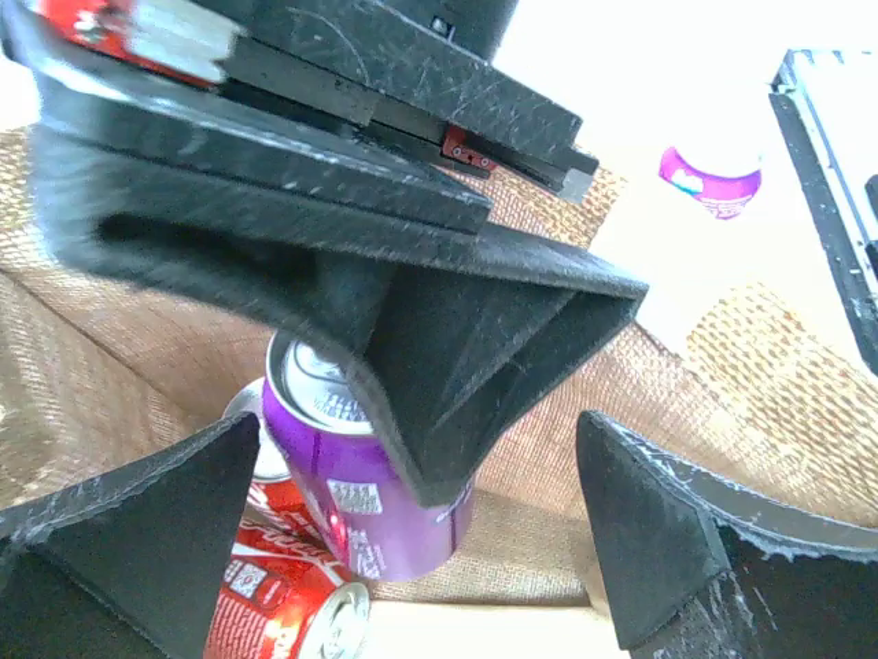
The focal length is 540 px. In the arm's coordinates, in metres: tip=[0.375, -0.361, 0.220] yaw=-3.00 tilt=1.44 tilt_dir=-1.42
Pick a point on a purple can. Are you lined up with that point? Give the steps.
Purple can: at (388, 538)
Spot straight below the gripper: (416, 424)
Error right in the image ≈ -0.012 m
Error up in the image ≈ -0.021 m
Image right, in the arm's axes = (cos(yaw), sin(yaw)) = (cos(-3.00), sin(-3.00)) = (-0.990, -0.141)
Image up, in the arm's axes = (-sin(yaw), cos(yaw)) = (0.141, -0.990)
Move = error right × image right + error up × image up = -0.012 × (-0.990, -0.141) + (-0.021) × (0.141, -0.990) = (0.009, 0.022) m
New position = tip + move = (0.375, -0.361) + (0.009, 0.022) = (0.384, -0.339) m
Length of the move = √(0.009² + 0.022²) = 0.024 m
Lined up (within 0.02 m)? 0.024 ≥ 0.02, so no
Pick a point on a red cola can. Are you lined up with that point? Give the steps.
Red cola can: at (291, 603)
Spot straight below the gripper: (416, 424)
Error right in the image ≈ -0.067 m
Error up in the image ≈ -0.029 m
Image right, in the arm's axes = (cos(yaw), sin(yaw)) = (cos(-3.00), sin(-3.00)) = (-0.990, -0.141)
Image up, in the arm's axes = (-sin(yaw), cos(yaw)) = (0.141, -0.990)
Move = error right × image right + error up × image up = -0.067 × (-0.990, -0.141) + (-0.029) × (0.141, -0.990) = (0.062, 0.038) m
New position = tip + move = (0.375, -0.361) + (0.062, 0.038) = (0.437, -0.323) m
Length of the move = √(0.062² + 0.038²) = 0.073 m
Lined up (within 0.02 m)? 0.073 ≥ 0.02, so no
